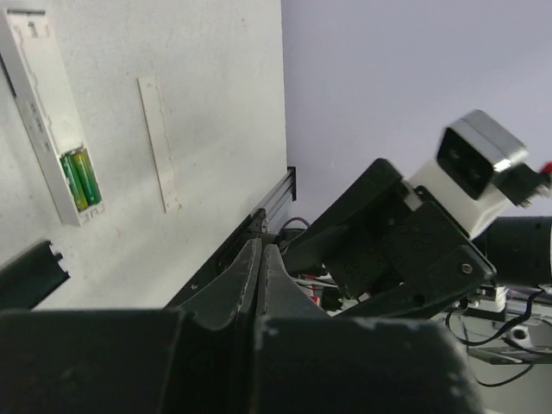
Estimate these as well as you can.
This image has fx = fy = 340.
[request] depth of the point at (523, 91)
(in cm)
[reply] 61.5 cm
[request] depth of the point at (383, 51)
(in cm)
[reply] 66.6 cm
[request] depth of the point at (408, 256)
(in cm)
[reply] 23.3 cm
